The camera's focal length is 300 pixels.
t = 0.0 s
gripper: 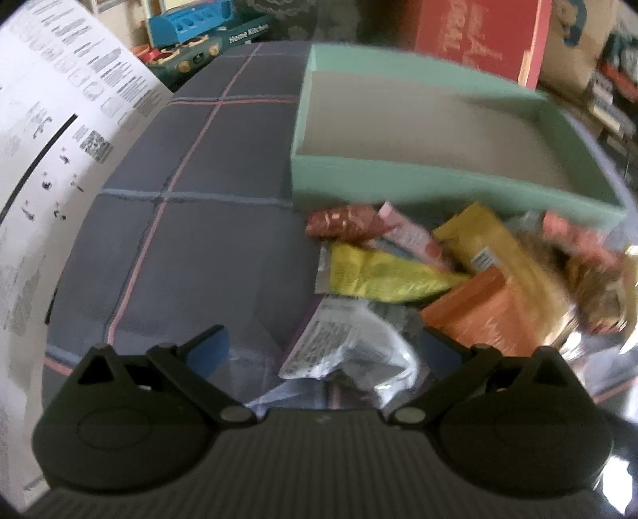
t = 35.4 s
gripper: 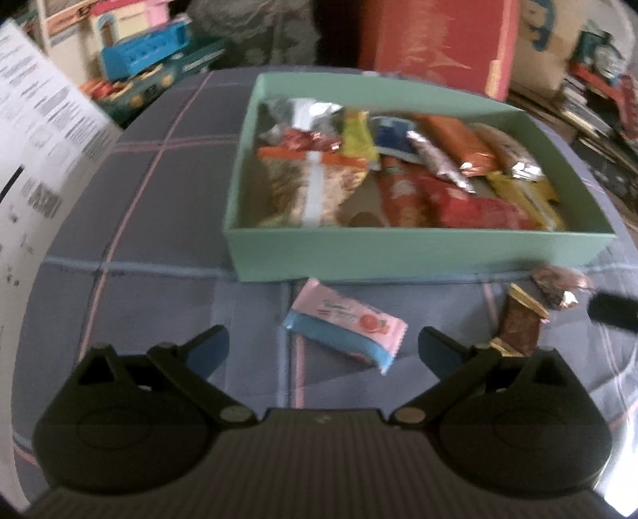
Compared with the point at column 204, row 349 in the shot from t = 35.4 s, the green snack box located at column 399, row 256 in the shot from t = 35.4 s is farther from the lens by 0.085 metres.
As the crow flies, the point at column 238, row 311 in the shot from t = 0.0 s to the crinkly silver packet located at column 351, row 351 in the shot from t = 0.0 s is 0.083 metres.
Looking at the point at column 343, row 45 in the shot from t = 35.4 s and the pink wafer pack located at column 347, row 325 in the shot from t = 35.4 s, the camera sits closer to the pink wafer pack located at column 347, row 325 in the shot from t = 35.4 s.
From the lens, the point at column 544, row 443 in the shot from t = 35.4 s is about 0.039 metres away.
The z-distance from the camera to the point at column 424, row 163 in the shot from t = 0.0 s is 0.274 metres.
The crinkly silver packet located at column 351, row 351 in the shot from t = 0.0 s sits 0.157 metres from the camera.
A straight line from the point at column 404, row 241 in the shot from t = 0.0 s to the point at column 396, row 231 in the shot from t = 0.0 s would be 0.010 metres long.
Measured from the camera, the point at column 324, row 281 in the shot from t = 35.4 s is 0.209 metres away.
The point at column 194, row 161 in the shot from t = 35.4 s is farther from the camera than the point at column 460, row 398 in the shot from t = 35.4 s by 0.214 metres.
